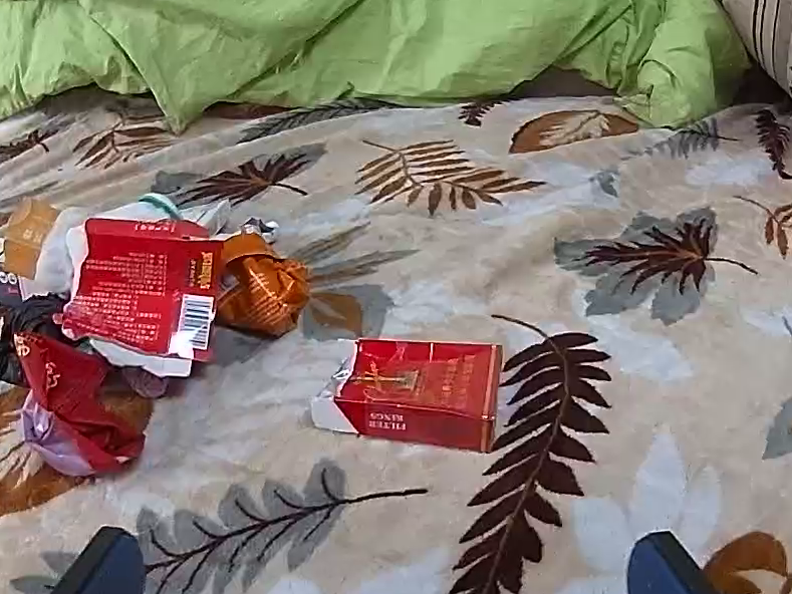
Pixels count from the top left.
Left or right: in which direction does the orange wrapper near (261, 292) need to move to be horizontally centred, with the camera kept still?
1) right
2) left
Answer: 1
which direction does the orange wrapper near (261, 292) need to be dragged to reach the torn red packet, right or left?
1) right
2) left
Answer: 2
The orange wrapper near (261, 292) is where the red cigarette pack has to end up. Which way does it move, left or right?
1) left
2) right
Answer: 1
